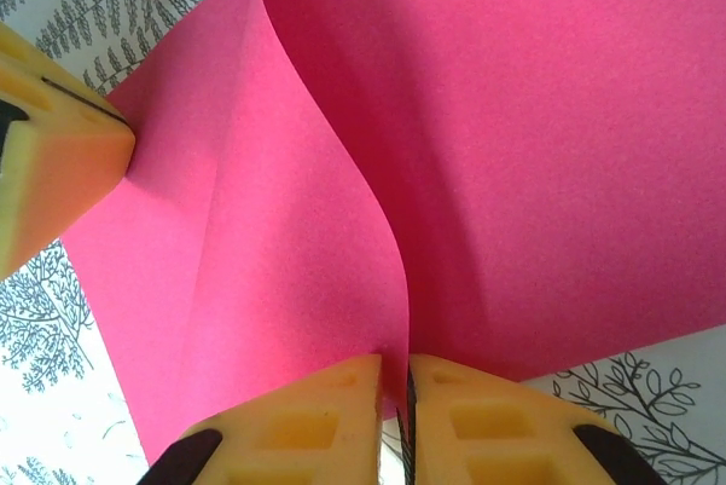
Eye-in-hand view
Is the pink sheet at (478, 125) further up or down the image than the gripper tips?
Up.
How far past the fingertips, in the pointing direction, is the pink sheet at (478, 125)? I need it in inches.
0.4 inches.
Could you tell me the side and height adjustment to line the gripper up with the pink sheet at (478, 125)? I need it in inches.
0.6 inches to the right and 1.9 inches up.
